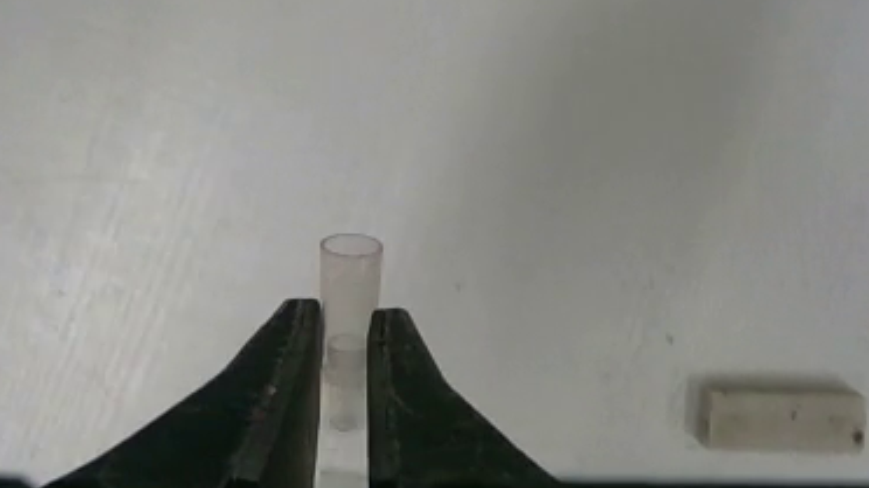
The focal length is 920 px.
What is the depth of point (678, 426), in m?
0.316
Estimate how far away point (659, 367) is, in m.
0.313
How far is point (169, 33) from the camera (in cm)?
29.5
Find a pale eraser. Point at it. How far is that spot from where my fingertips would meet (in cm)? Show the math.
Where the fingertips would meet: at (342, 324), depth ≈ 14.9 cm
Pale eraser: at (781, 412), depth ≈ 30.5 cm
Forward = object depth − fingertip depth = 30.5 − 14.9 = 15.6 cm
Right of the fingertips ≈ 14.2 cm
Down from the fingertips ≈ 4.8 cm
Straight-line distance = √(forward² + right² + down²) = √(15.6² + 14.2² + 4.8²) = 21.6 cm
